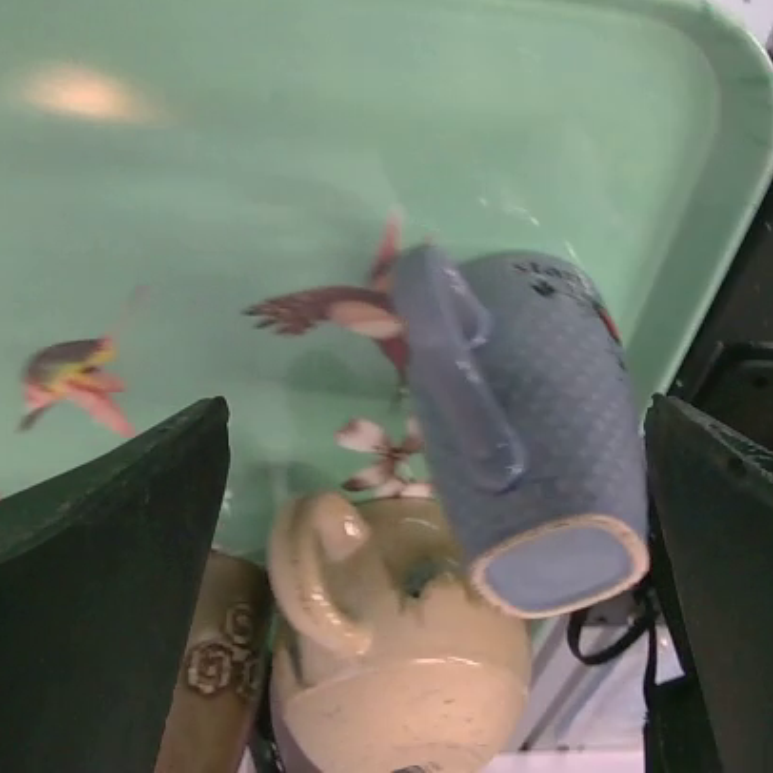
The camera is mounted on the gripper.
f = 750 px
**I'm wondering how far the cream pot at pixel (404, 669) is from the grey-blue mug at pixel (526, 433). [metres]**
0.120 m

**Give an estimate of the overall length of the grey-blue mug. [metres]**
0.102 m

**From this photo, how wide is the grey-blue mug, in metres?**
0.059 m

**Can you tell me whether the cream pot or the grey-blue mug is closer to the camera?**
The grey-blue mug

